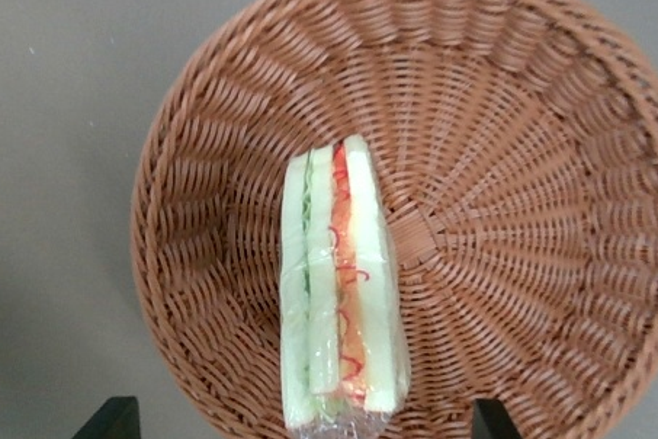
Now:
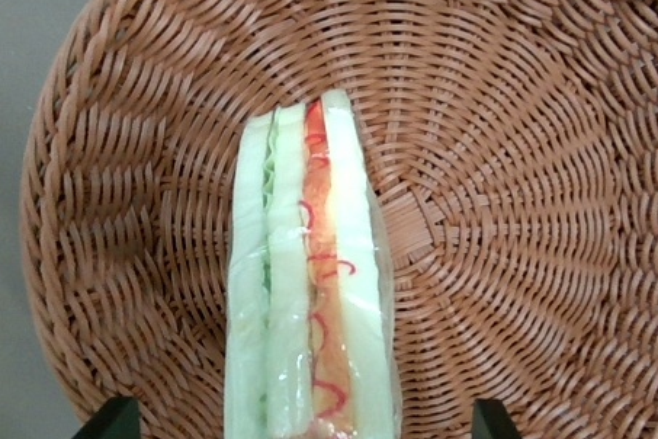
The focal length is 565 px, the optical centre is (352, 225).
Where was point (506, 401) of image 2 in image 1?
[502, 370]
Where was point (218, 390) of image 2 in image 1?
[276, 363]
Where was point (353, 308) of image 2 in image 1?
[367, 305]
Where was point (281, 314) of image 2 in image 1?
[317, 311]
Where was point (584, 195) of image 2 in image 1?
[559, 205]
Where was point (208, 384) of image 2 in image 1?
[268, 359]
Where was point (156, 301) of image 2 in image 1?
[227, 298]
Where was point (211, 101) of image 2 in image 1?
[261, 144]
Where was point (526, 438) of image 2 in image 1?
[518, 399]
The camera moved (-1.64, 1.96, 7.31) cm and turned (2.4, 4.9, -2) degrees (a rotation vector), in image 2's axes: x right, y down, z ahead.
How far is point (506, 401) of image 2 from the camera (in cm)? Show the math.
In image 1: (502, 370)
Lens distortion: small
Corrected for the turn = (502, 370) rotated by (-2.4, -4.9, 2) degrees = (447, 397)
Parallax in x = 447 − 506 = -59 px
Pixels from centre = 447 − 352 = 95 px
Depth = (focal length × move right − pixels from centre × move ahead) / parallax = (565 × (-1.64) − 95 × 7.31) / (-59) = (-926.6 − 694.45) / (-59) = -1621.05 / (-59) = 27.5 cm
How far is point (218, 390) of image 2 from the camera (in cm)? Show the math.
In image 1: (276, 363)
Lens distortion: small
Corrected for the turn = (276, 363) rotated by (-2.4, -4.9, 2) degrees = (220, 387)
Parallax in y = 387 − 390 = -3 px, too small to triangulate
Depth ≈ 26.1 cm
